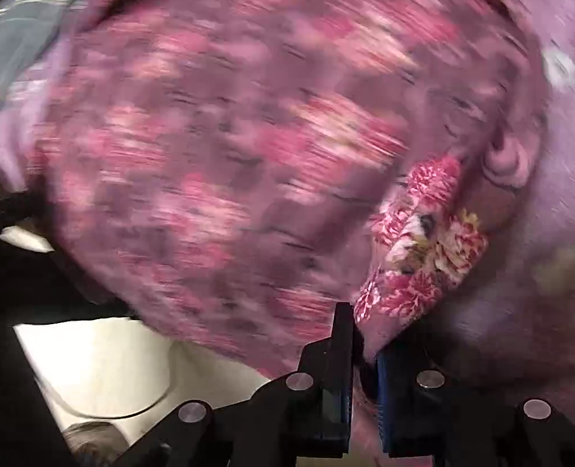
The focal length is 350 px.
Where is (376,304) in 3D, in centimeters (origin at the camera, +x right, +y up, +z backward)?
(2.6, -2.1, -10.1)

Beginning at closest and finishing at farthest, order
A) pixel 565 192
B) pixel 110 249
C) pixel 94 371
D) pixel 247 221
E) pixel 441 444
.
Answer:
pixel 441 444 → pixel 565 192 → pixel 247 221 → pixel 110 249 → pixel 94 371

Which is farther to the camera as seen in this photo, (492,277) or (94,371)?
(94,371)

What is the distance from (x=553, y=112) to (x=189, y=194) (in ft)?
0.614

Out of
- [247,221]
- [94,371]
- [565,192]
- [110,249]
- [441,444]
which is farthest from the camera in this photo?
[94,371]

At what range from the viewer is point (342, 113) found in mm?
154

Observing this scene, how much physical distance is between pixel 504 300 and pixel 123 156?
0.238 metres

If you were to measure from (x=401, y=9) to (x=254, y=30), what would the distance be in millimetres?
92

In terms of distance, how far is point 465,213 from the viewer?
11.5 centimetres

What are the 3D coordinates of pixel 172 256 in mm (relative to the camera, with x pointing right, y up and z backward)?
(-72, -14, -210)

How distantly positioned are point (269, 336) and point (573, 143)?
18.3cm

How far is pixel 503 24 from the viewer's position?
0.135m

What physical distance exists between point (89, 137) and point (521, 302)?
0.302m

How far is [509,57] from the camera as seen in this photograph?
12.7 cm

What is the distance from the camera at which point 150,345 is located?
0.764m

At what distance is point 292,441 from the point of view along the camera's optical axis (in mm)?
69

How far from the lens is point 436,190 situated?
11.2 cm

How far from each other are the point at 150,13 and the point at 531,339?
383 mm

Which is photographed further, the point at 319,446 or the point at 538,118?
the point at 538,118

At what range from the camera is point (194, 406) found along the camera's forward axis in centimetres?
7.4

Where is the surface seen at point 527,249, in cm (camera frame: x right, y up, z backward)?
(9.3, -0.7, -11.3)

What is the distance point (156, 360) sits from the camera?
74.5 centimetres

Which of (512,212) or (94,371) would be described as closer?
(512,212)
